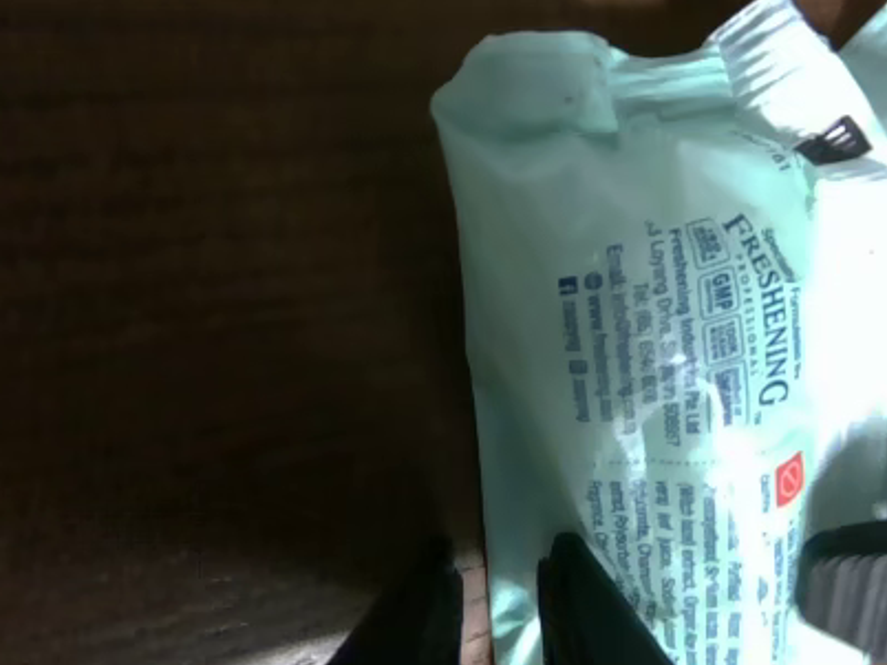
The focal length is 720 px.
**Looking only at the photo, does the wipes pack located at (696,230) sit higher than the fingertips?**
Yes.

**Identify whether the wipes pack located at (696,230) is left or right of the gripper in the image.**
Easy: right.

